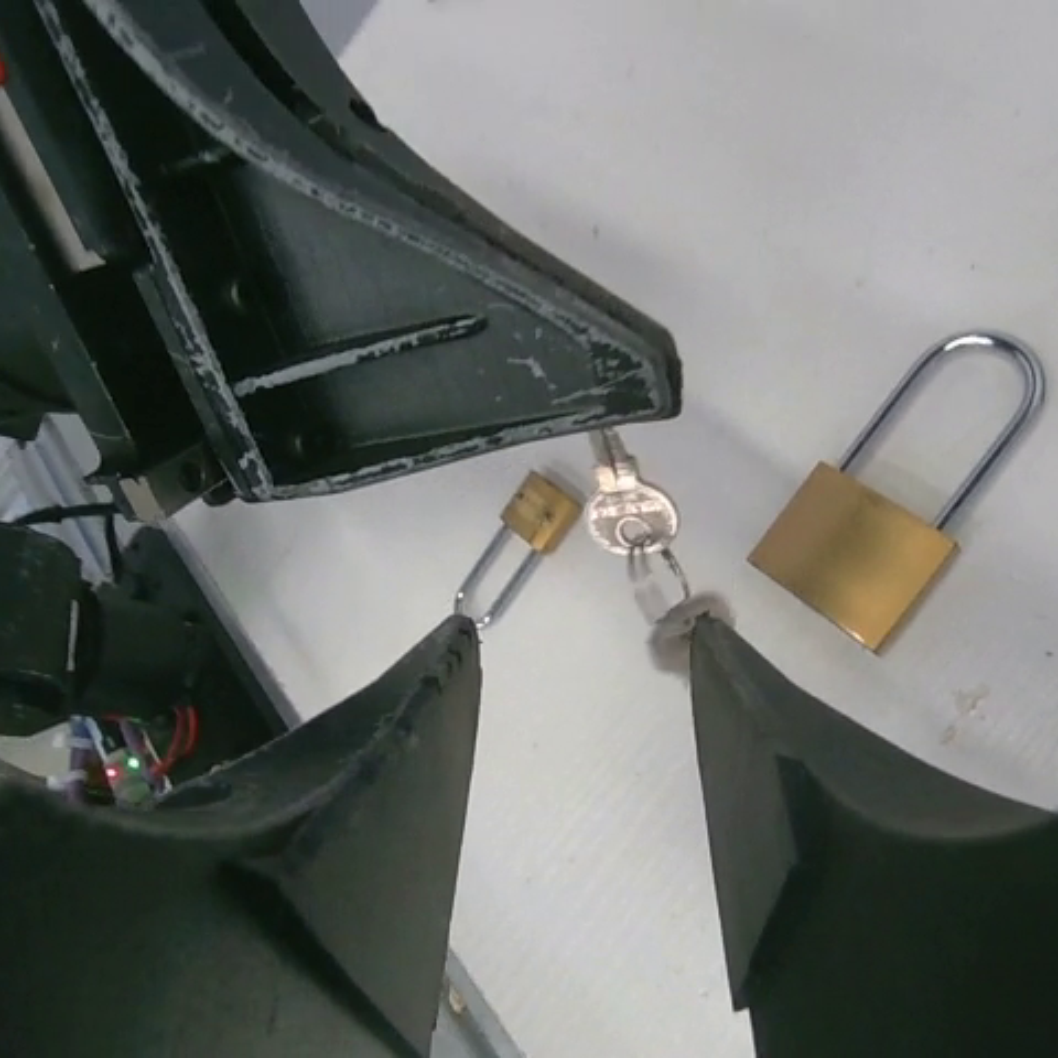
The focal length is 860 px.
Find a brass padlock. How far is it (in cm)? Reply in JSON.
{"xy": [858, 556], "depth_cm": 28.6}
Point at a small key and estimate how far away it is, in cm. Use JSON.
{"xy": [631, 516], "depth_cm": 17.1}
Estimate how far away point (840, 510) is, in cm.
29.4
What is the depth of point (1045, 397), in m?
0.285
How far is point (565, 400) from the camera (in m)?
0.160
